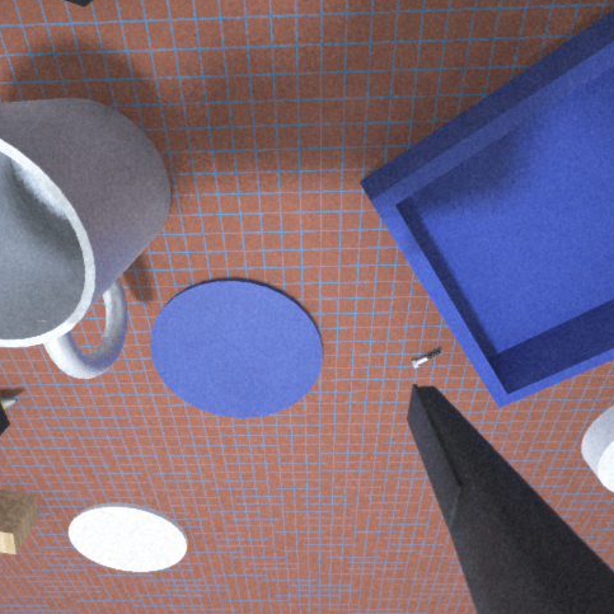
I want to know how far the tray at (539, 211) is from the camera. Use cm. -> 19 cm.
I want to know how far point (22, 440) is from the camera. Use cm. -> 27 cm.
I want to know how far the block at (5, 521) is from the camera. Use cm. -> 28 cm.
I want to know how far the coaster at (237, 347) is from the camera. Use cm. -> 23 cm.
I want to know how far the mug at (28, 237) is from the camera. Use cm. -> 17 cm.
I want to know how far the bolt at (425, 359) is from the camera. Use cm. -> 23 cm.
